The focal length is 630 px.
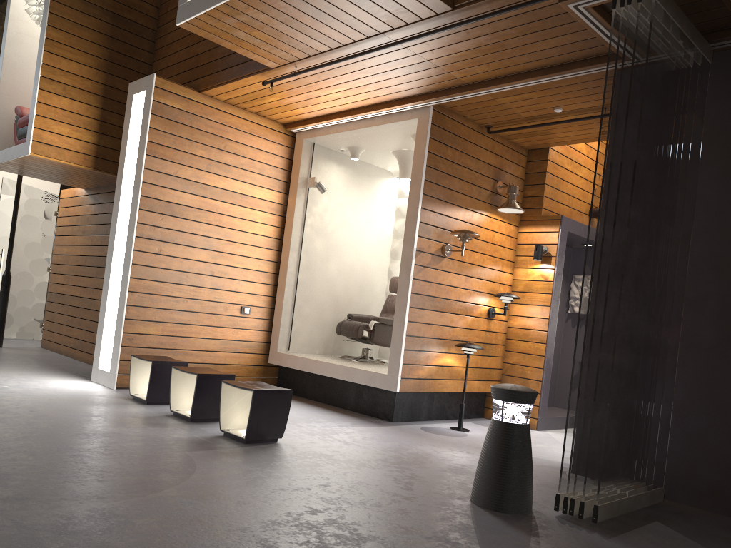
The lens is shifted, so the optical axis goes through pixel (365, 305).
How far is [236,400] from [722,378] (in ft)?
10.9

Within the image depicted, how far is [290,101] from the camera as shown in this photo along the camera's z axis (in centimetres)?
642

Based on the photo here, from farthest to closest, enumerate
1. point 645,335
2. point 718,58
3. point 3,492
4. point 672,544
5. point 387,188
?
point 387,188 → point 718,58 → point 645,335 → point 672,544 → point 3,492

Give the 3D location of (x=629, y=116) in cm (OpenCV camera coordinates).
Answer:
(147, -105, 351)

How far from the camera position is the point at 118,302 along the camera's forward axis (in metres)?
6.18

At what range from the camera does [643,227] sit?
3564mm

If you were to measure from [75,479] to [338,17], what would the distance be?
3.44 meters

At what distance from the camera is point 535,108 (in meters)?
5.80

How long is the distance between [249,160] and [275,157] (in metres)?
0.37

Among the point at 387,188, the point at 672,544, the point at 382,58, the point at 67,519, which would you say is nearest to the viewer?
the point at 67,519

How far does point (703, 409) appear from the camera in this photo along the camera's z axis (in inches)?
164

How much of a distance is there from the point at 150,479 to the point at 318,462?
3.85 ft

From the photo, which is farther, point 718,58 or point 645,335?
point 718,58

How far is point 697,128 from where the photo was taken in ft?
13.3

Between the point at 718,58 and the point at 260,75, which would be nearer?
the point at 718,58

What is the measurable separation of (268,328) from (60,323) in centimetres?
332

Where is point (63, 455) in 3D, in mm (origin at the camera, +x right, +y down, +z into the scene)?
(-1699, 845, 3561)

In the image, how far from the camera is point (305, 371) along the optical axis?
6.80 meters

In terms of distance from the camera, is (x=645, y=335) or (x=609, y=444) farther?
(x=645, y=335)

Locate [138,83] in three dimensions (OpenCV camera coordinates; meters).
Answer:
(-2.29, -2.24, 6.37)

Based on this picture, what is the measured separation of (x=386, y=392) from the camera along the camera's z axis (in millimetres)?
6208

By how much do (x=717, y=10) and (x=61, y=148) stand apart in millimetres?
6086

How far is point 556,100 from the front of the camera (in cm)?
553
